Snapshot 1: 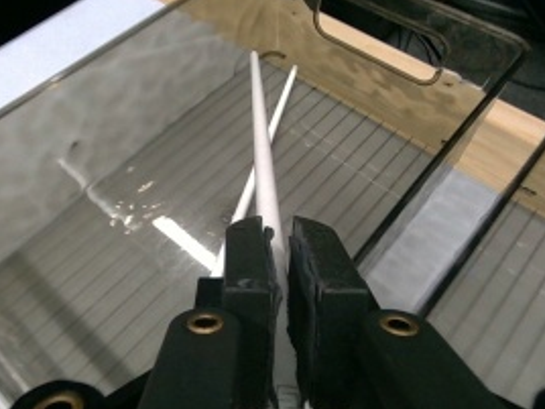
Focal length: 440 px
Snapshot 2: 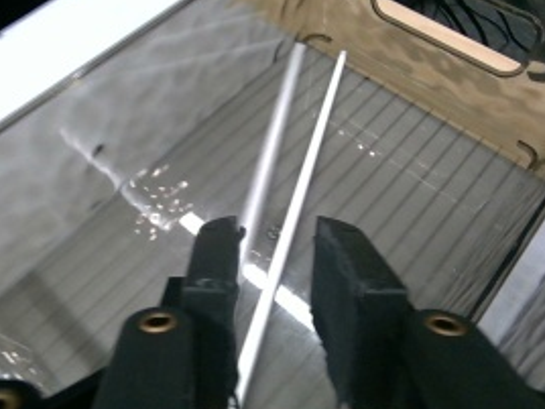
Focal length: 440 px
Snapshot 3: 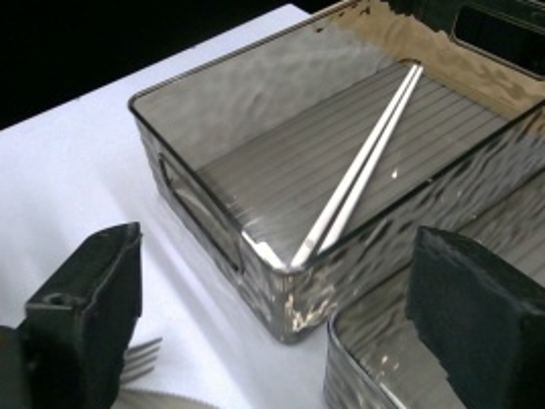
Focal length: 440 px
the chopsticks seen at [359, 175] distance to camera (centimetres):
31.2
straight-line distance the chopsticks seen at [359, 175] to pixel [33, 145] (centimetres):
26.7
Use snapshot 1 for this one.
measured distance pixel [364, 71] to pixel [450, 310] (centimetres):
15.0
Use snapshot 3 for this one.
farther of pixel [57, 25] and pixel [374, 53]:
pixel [57, 25]
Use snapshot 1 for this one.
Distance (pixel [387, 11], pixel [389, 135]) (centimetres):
7.1
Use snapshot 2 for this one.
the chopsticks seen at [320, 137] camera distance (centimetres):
24.1
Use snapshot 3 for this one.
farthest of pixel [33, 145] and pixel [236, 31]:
pixel [236, 31]
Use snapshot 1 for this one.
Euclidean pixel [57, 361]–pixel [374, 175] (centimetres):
19.6
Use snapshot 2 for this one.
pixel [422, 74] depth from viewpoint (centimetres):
25.2
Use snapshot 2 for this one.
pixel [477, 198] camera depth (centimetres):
22.8
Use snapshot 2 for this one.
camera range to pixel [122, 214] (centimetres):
21.3
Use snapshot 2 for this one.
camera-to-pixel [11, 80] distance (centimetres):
25.7
